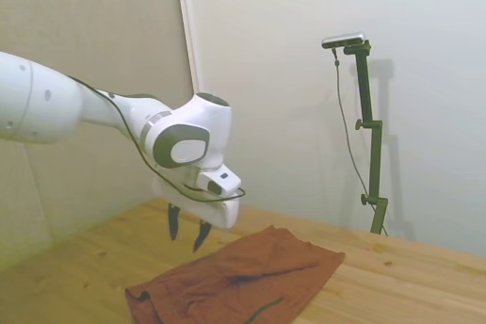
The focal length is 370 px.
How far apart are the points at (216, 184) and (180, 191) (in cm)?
10.6
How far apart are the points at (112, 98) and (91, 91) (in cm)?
4.5
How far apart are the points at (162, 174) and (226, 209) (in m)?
0.165
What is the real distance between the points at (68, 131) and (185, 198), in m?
0.322
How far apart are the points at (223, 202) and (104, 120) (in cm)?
27.3
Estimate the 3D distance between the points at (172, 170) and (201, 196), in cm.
8.5
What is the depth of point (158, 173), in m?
0.796
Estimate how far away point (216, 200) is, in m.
0.739
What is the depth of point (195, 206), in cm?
77.0
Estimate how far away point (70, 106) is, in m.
0.494
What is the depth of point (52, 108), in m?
0.473
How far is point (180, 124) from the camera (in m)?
0.635
